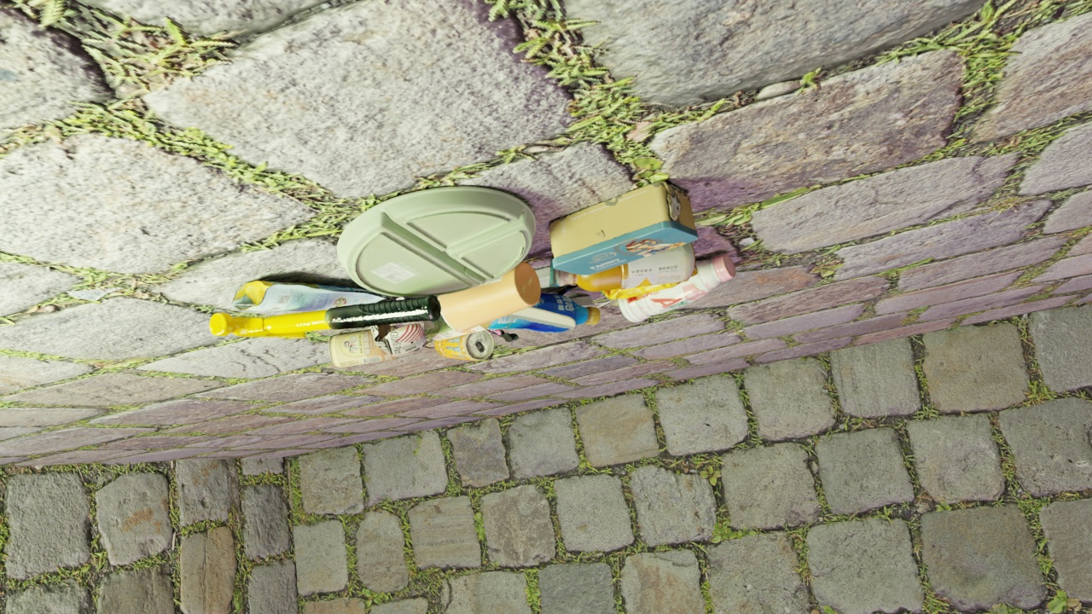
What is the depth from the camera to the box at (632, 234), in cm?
94.8
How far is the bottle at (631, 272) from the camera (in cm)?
108.3
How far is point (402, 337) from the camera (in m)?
1.20
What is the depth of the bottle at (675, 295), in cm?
128.2
